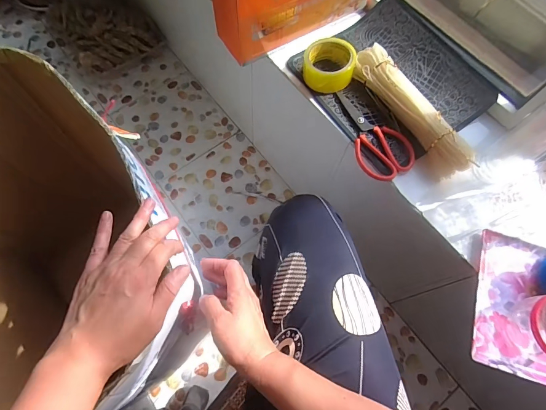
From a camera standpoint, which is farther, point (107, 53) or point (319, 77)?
point (107, 53)

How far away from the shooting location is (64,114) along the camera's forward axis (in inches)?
23.80

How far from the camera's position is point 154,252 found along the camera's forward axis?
34.9 cm

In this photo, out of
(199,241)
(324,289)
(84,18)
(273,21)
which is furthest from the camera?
(84,18)

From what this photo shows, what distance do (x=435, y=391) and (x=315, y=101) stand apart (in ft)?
2.415

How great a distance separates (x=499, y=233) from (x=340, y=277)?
1.066 ft

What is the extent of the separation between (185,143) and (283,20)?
0.539 meters

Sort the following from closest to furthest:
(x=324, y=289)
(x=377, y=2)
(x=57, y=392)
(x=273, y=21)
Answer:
(x=57, y=392) < (x=324, y=289) < (x=273, y=21) < (x=377, y=2)

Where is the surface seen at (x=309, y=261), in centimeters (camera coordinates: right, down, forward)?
(4.5, 7.0, 42.3)

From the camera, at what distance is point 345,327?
392 mm

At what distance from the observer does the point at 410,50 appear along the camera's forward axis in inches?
26.81

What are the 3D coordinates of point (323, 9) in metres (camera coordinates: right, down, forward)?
(0.099, -0.382, 0.675)

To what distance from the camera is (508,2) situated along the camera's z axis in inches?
26.36

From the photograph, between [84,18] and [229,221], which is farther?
[84,18]

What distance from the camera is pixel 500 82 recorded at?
632 mm

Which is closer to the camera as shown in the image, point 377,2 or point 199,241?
point 377,2

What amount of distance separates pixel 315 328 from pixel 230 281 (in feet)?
0.369

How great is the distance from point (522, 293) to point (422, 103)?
0.340 m

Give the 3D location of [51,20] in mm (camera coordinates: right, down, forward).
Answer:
(-778, -648, 1207)

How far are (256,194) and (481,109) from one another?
586mm

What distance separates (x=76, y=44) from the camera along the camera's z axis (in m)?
1.133

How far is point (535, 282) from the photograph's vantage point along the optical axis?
535 millimetres

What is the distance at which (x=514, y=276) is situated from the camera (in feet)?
1.764
